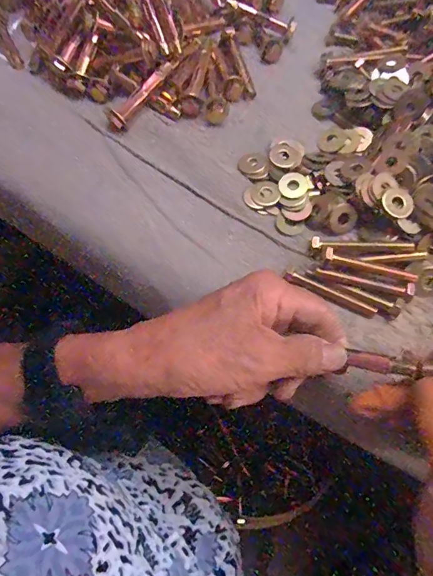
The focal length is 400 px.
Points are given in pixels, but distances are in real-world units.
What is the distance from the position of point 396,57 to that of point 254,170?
0.482 feet

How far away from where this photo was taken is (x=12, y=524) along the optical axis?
0.190m

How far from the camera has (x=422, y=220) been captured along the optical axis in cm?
26.3

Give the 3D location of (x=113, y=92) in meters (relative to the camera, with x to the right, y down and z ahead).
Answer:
(-0.080, -0.153, 0.315)

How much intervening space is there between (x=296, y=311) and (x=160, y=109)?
199 millimetres

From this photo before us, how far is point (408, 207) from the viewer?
0.860 ft

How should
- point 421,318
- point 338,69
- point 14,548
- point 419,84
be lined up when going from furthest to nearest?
point 338,69
point 419,84
point 421,318
point 14,548

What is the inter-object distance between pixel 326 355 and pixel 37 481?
0.547 ft

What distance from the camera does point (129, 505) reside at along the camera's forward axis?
0.252 m

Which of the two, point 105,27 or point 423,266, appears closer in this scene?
point 423,266

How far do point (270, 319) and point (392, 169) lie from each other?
14.4 centimetres

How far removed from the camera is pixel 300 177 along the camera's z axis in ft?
0.960

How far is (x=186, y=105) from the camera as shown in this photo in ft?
1.041

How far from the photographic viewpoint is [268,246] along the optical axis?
281 millimetres

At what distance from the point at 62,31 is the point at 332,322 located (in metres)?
0.294

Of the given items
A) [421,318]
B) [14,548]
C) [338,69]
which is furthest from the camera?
[338,69]

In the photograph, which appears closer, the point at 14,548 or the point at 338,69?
the point at 14,548

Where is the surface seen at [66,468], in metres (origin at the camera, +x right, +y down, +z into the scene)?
(-0.085, 0.103, 0.230)

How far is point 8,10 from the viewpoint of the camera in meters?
0.339

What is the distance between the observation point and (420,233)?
264 millimetres

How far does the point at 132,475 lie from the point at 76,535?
0.091 meters

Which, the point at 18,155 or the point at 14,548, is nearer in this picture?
the point at 14,548

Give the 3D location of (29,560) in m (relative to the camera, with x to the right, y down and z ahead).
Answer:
(-0.086, 0.125, 0.185)
